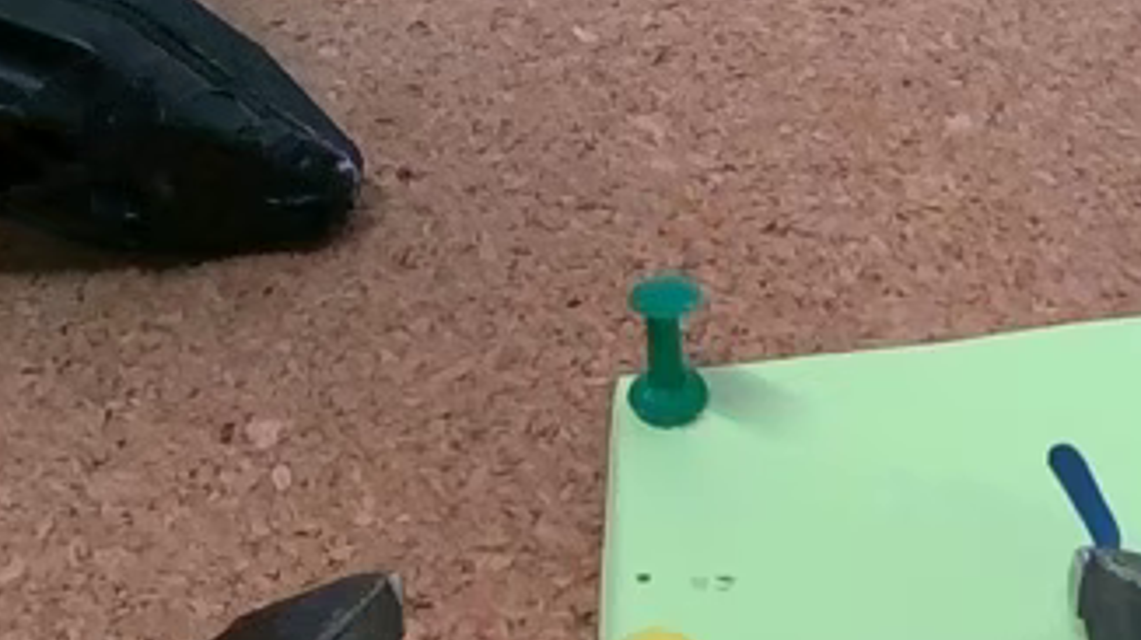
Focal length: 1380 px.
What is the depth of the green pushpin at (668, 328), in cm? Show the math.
Actual size ~ 1.4 cm
Edges: (668, 274), (668, 428)
Size in the image = 428 - 274 = 154 px
Depth = focal length * actual size / size in the image = 1380 * 1.4 / 154 = 12.5 cm
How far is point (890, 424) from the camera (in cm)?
12.7
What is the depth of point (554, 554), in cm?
12.2
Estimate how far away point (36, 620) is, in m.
0.124
